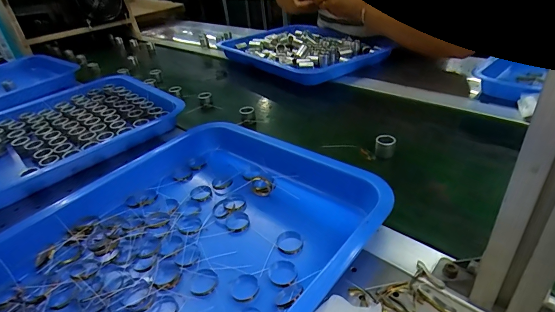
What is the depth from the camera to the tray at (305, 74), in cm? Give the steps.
Edges: (216, 43), (395, 46)
True span across the line of sight: about 43.4 cm
Apparent span = sqrt((395 - 216)^2 + (46 - 43)^2) = 179 px
Focal length: about 340 px
Depth = focal length * true span / apparent span = 340 * 43.4 / 179 = 82.4 cm
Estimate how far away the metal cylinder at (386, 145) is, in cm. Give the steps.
Edges: (385, 134), (385, 158)
True span across the line of sight: about 3.3 cm
Apparent span = 158 - 134 = 24 px
Depth = focal length * true span / apparent span = 340 * 3.3 / 24 = 46.8 cm
